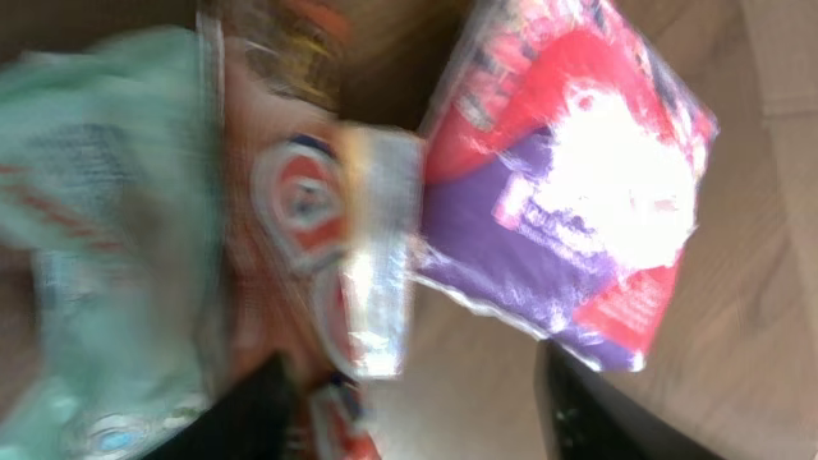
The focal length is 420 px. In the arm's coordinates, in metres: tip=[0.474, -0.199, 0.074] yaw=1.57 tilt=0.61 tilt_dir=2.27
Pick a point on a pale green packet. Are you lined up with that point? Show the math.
Pale green packet: pixel (109, 197)
Going straight down, the gripper lands at: (360, 345)
Error right in the picture ≈ -0.060 m
Error up in the picture ≈ 0.042 m
Picture right, in the arm's axes = (cos(yaw), sin(yaw)) = (cos(1.57), sin(1.57)) = (0.001, 1.000)
Picture up, in the arm's axes = (-sin(yaw), cos(yaw)) = (-1.000, 0.001)
Move = error right · picture right + error up · picture up = -0.060 · (0.001, 1.000) + 0.042 · (-1.000, 0.001) = (-0.042, -0.060) m
Goal = tip + move = (0.474, -0.199) + (-0.042, -0.060) = (0.432, -0.259) m
Distance to move = √((-0.042)² + (-0.060)²) = 0.073 m
Lined up (within 0.02 m)? 0.073 ≥ 0.02, so no
